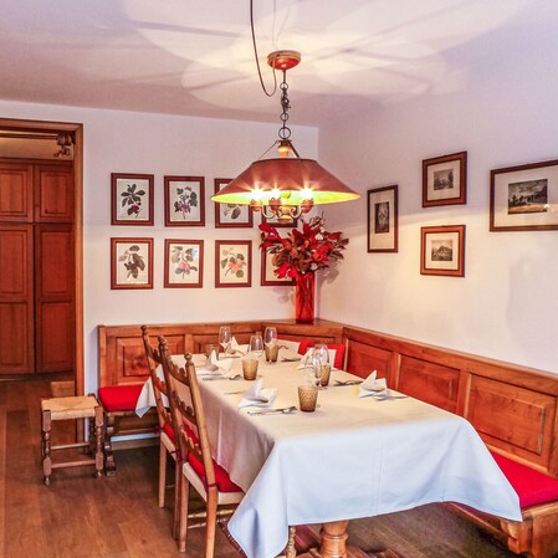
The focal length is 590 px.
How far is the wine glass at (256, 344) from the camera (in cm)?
325.5
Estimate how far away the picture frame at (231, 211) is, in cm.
455.5
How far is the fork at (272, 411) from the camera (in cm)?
237.5
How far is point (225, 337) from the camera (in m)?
3.34
